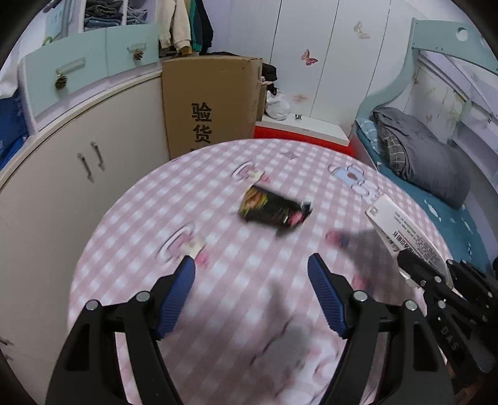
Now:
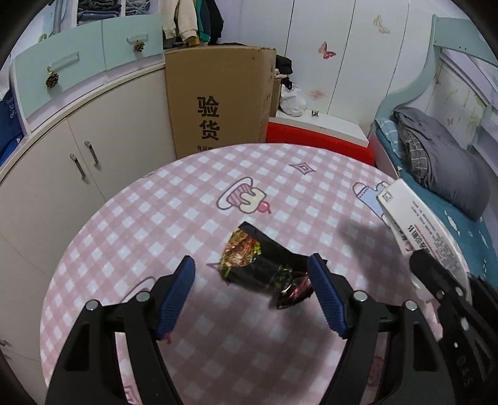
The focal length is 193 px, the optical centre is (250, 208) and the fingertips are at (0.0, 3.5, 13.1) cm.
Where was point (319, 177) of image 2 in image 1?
[302, 160]
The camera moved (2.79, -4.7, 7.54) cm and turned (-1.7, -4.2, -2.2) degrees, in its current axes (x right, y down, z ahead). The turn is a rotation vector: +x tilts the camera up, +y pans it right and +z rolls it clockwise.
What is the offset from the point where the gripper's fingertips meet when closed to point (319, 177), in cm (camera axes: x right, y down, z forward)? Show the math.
In image 1: (302, 160)
Lens distortion: small
With the camera's turn undone = (302, 160) rotated by (1.7, 4.2, 2.2) degrees = (320, 155)
Parallax in y = 155 - 177 = -22 px
Pixels from centre = 155 - 208 = -53 px
Depth = (focal length * move down - pixels from centre * move ahead) / parallax = (193 * (-4.7) - (-53) * 7.54) / (-22) = (-907.1 - (-399.62)) / (-22) = -507.48 / (-22) = 23.1 cm
Right of the camera ≈ 8.7 cm
Down from the camera ≈ -4.0 cm
From the fingertips = (right, down, depth) - fingertips = (8.7, -4.0, 23.1) - (0.0, 3.5, 13.1) = (8.7, -7.5, 10.0) cm
Between the fingers? no
